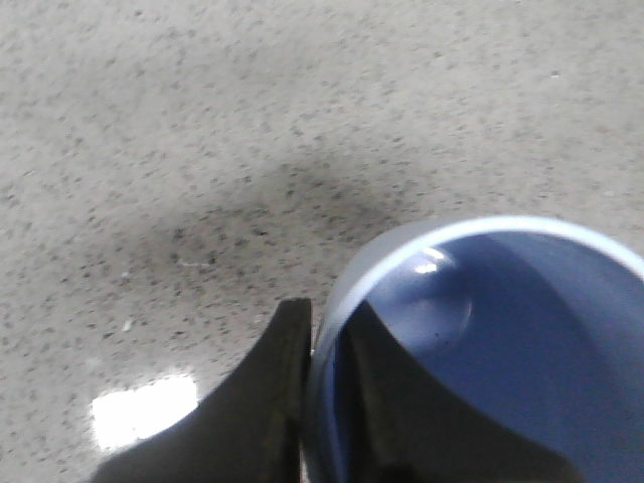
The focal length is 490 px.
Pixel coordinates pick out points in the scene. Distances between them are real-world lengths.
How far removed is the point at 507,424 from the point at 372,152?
0.433 ft

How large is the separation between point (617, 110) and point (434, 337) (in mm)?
167

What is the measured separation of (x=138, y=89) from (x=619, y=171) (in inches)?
9.44

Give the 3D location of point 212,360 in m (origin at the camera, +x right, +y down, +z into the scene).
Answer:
(-0.048, 0.062, 0.217)

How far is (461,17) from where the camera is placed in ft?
0.82

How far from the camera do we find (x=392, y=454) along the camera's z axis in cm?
6.3

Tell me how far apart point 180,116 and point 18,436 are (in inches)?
5.86

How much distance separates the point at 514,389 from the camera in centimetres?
15.4

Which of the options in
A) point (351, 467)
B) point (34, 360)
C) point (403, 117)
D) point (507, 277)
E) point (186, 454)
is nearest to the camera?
point (186, 454)

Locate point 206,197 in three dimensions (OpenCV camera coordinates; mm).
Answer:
(-52, -10, 222)

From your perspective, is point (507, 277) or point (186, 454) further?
point (507, 277)

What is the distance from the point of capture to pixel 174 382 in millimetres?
214

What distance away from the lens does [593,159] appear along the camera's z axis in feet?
0.84

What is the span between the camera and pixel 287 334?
0.328 feet

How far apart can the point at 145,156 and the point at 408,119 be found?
12.4cm

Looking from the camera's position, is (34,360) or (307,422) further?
(34,360)

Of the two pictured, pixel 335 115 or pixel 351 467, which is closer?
pixel 351 467

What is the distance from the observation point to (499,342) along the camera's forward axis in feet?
0.55

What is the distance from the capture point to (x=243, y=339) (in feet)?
0.72

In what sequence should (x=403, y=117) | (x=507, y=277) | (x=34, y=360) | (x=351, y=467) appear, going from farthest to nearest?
(x=403, y=117) > (x=34, y=360) > (x=507, y=277) > (x=351, y=467)

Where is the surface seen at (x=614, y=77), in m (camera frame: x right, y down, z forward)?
(0.153, -0.074, 0.261)

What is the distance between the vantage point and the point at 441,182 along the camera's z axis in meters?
0.24
